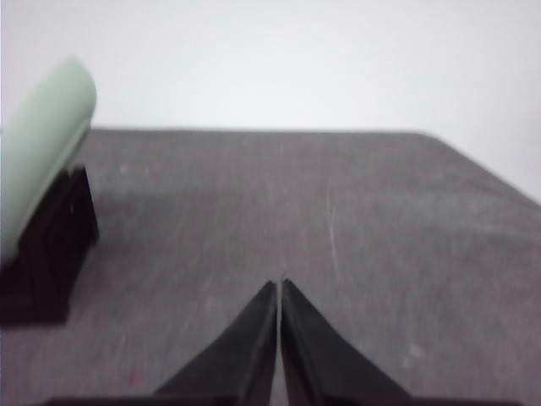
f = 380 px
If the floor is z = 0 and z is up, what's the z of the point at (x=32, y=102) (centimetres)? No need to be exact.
16 cm.
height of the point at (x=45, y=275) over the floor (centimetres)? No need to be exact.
4 cm.
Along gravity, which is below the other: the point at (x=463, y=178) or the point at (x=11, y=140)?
The point at (x=463, y=178).
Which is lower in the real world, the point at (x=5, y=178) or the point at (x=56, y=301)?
The point at (x=56, y=301).
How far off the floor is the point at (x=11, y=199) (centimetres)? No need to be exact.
11 cm.
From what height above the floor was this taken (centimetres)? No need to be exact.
22 cm.
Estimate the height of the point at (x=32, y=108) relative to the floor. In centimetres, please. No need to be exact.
16 cm.
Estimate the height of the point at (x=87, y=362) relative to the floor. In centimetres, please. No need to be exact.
0 cm.
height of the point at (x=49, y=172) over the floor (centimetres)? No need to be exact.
12 cm.
